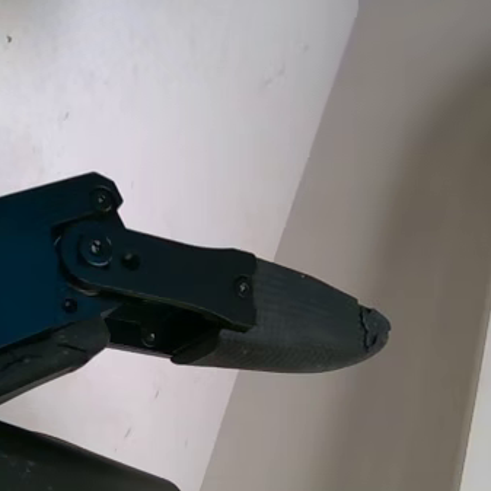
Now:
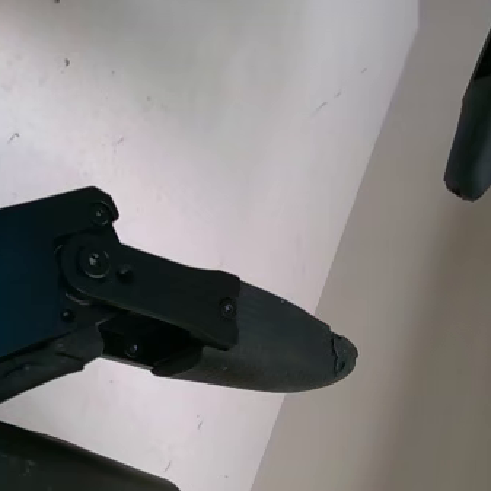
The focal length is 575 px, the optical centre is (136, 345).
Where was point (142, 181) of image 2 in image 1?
[89, 155]
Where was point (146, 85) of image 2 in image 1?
[89, 61]
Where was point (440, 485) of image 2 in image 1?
[392, 444]
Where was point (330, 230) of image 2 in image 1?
[281, 204]
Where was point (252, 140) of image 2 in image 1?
[198, 115]
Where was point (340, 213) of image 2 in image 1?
[290, 187]
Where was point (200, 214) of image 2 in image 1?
[149, 188]
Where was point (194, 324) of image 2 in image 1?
moved
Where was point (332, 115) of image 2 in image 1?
[278, 91]
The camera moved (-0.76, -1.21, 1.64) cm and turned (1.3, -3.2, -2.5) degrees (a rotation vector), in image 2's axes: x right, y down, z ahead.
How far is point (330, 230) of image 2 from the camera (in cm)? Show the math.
Same point in image 1: (281, 204)
Lens distortion: small
Corrected for the turn = (281, 204) rotated by (-1.3, 3.2, 2.5) degrees = (321, 223)
Disparity in x = 321 − 330 = -9 px, too small to triangulate
Depth by eye ≈ 73.0 cm
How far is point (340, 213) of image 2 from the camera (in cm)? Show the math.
Same point in image 1: (290, 187)
Lens distortion: small
Corrected for the turn = (290, 187) rotated by (-1.3, 3.2, 2.5) degrees = (331, 206)
Disparity in x = 331 − 340 = -9 px, too small to triangulate
Depth by eye ≈ 75.5 cm
